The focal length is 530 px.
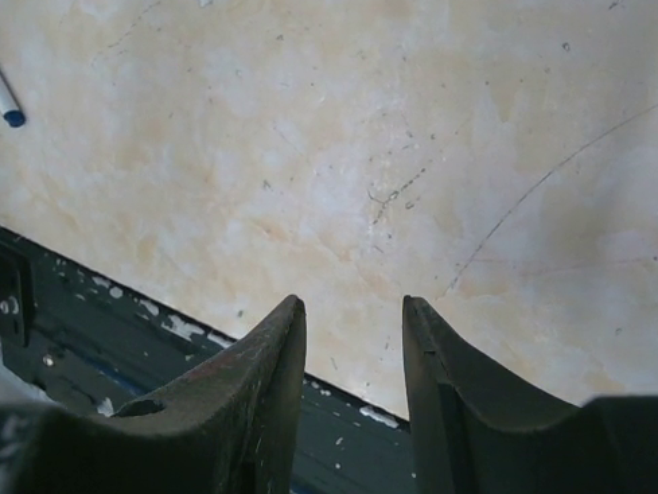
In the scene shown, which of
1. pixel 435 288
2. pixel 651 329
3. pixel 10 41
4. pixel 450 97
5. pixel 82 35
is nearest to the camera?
pixel 651 329

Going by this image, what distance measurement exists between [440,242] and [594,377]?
0.235 feet

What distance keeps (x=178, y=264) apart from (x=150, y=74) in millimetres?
101

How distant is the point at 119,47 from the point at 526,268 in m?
0.238

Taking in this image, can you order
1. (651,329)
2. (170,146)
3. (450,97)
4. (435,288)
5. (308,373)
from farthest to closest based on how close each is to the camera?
(170,146)
(308,373)
(435,288)
(450,97)
(651,329)

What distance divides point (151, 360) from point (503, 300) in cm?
22.4

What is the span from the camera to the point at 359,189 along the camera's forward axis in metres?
0.216

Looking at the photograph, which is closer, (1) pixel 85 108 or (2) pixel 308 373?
(2) pixel 308 373

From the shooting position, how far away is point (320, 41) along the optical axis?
21.1 cm

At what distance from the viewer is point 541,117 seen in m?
0.168

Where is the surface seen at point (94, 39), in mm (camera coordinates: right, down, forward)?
(-129, -115, 296)

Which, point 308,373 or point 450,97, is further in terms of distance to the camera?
point 308,373

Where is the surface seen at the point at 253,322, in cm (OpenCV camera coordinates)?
(-3.7, 3.8, 27.0)

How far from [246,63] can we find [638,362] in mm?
196

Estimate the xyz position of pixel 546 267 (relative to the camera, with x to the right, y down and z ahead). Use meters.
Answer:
(0.076, 0.007, 0.177)

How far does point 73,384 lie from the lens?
38.0cm

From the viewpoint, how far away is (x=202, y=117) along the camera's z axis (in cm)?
26.1

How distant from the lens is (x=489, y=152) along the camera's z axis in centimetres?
18.1

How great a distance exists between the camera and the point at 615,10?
149 mm

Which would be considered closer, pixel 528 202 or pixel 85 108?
pixel 528 202

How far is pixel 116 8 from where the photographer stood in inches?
11.04

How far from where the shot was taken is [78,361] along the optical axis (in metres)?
0.371

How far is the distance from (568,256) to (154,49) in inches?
8.69
